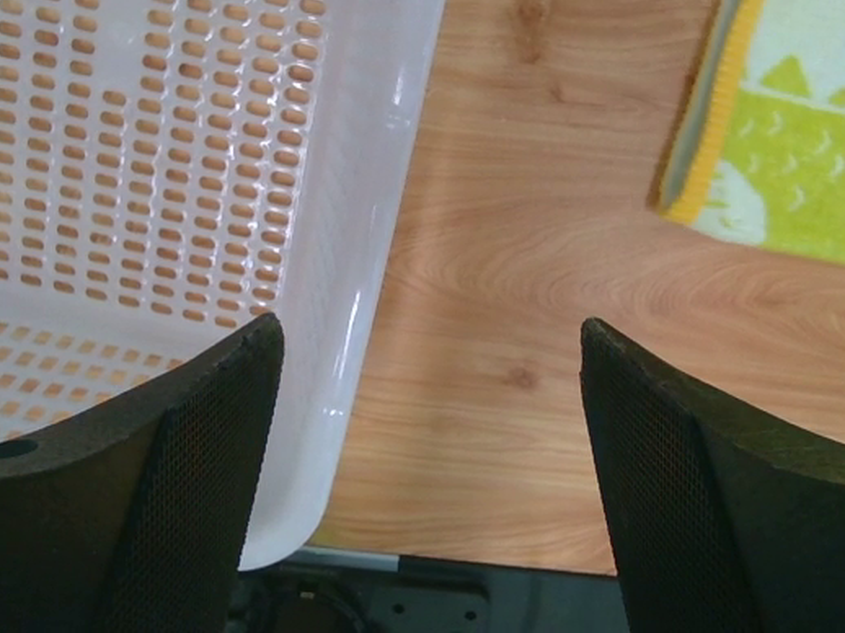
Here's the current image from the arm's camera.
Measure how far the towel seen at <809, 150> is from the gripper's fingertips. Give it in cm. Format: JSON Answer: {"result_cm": 22.8}
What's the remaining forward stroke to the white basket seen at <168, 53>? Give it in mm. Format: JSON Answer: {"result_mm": 157}
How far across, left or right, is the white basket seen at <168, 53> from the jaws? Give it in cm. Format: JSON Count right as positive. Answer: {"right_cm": -11.4}
